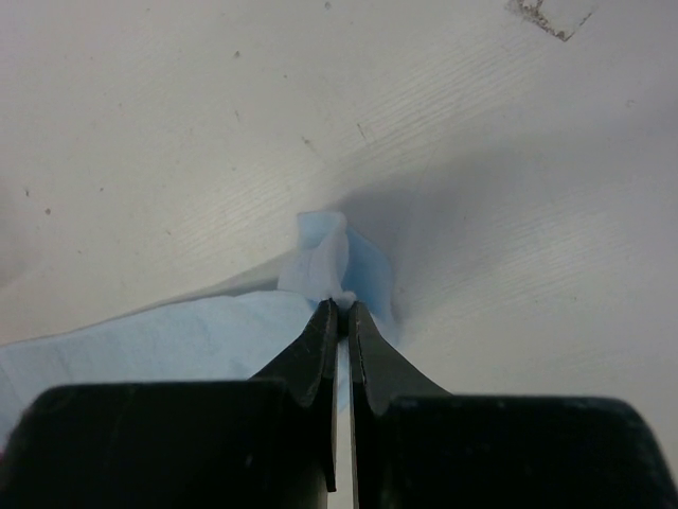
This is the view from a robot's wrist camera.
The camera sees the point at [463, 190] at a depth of 29.6 centimetres.
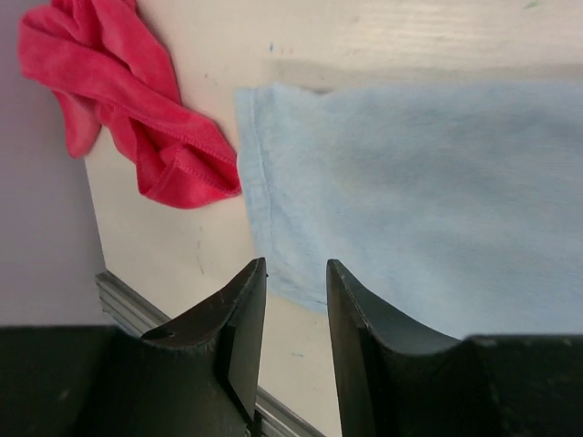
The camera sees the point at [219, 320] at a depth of 8.3 centimetres.
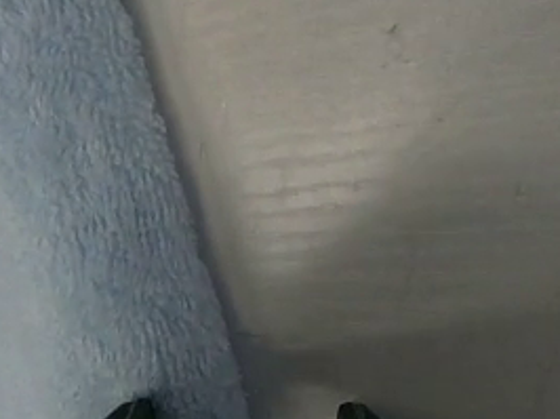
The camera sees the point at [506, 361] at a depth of 12.9 centimetres.
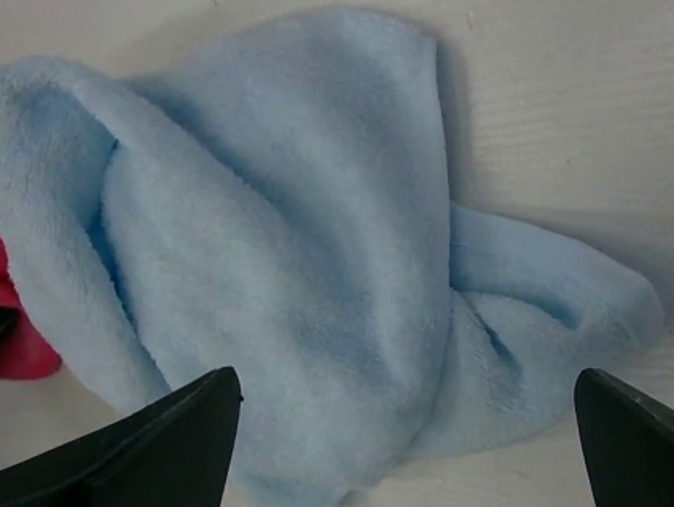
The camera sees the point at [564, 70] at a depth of 21.1 centimetres.
